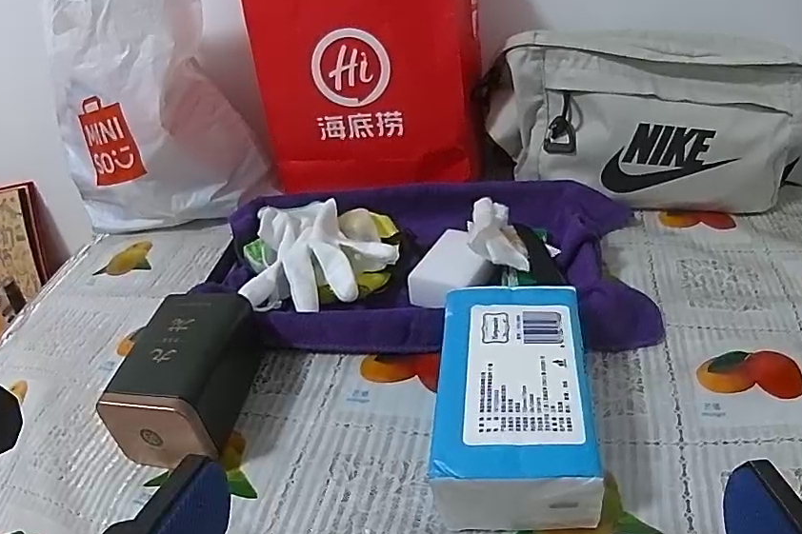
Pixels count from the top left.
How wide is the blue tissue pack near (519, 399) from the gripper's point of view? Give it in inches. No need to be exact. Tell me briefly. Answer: Just about 3 in.
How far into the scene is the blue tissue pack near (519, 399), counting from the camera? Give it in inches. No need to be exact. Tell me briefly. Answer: The camera is 13 in from the blue tissue pack near (519, 399).
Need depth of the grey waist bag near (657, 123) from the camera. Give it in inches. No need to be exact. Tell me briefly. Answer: Roughly 21 in from the viewpoint.
